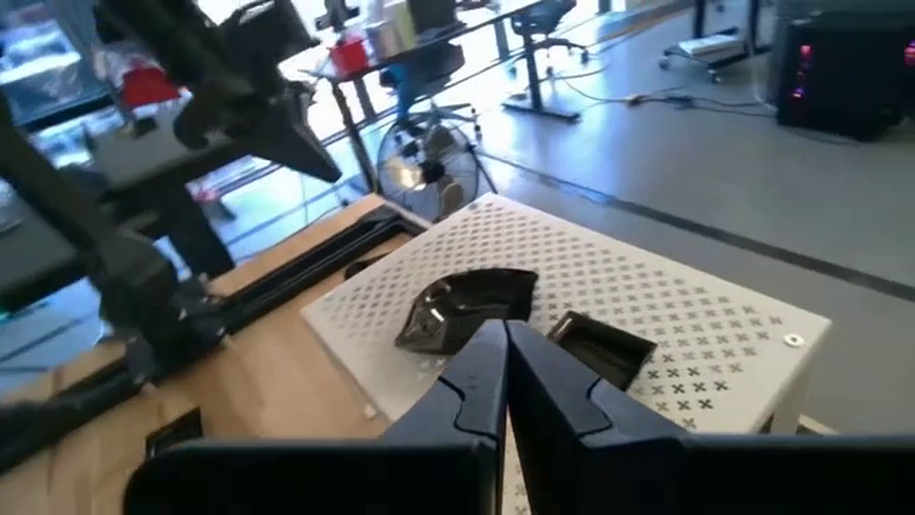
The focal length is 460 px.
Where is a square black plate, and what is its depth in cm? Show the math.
Position in the image: (608, 349)
Endpoints: (565, 316), (639, 368)
Size in the image = sqrt((639 - 565)**2 + (368 - 316)**2) = 90 px
Physical size ~ 5.7 cm
Depth = focal length * physical size / size in the image = 460 * 5.7 / 90 = 29.1 cm
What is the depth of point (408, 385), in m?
0.31
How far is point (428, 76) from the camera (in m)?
2.55
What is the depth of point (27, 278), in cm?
83.5
